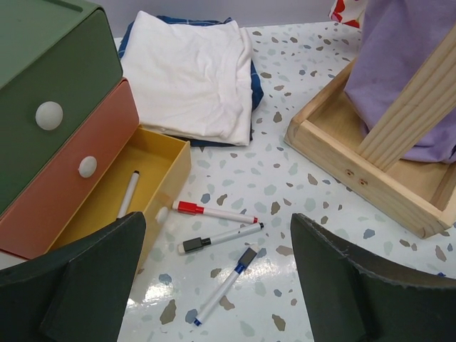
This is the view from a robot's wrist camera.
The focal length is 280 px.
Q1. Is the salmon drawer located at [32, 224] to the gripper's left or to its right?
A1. left

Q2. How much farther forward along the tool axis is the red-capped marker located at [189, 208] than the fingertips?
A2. roughly 12.7 centimeters

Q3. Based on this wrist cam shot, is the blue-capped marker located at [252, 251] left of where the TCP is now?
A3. no

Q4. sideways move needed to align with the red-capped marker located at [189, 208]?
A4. left 4.7 centimeters

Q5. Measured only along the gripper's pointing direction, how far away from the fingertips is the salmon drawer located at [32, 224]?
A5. roughly 4.2 centimeters

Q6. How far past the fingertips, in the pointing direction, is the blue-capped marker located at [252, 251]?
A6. roughly 7.4 centimeters

